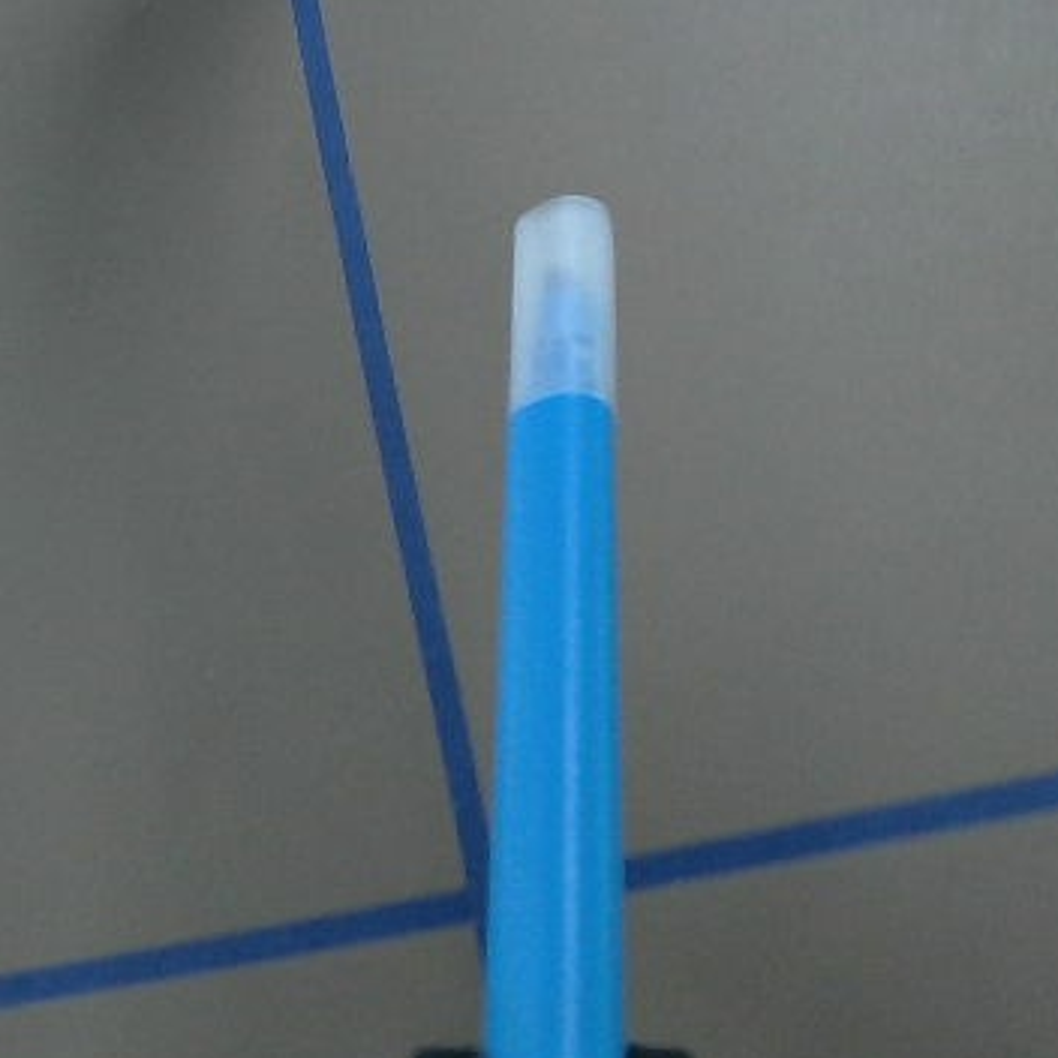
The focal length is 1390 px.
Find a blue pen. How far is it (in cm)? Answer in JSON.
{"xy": [554, 972], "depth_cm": 14.7}
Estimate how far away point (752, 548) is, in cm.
42.9
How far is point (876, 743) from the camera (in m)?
0.41
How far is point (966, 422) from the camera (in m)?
0.42
